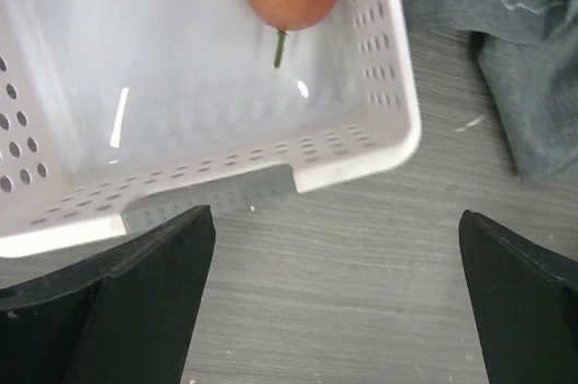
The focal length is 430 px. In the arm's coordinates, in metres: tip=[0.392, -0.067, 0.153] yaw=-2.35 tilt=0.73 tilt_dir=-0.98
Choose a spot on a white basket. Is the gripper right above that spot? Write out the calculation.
White basket: pixel (142, 105)
Spot straight below the gripper: (316, 184)
Offset right in the picture ≈ -0.096 m
Offset up in the picture ≈ 0.035 m
Picture right, in the arm's axes = (cos(yaw), sin(yaw)) = (cos(-2.35), sin(-2.35)) = (-0.703, -0.711)
Picture up, in the arm's axes = (-sin(yaw), cos(yaw)) = (0.711, -0.703)
Move = offset right · picture right + offset up · picture up = -0.096 · (-0.703, -0.711) + 0.035 · (0.711, -0.703) = (0.092, 0.044) m
Goal = tip + move = (0.392, -0.067) + (0.092, 0.044) = (0.484, -0.023) m
Length of the move = √(0.092² + 0.044²) = 0.102 m
Lined up (within 0.02 m)? 0.102 ≥ 0.02, so no
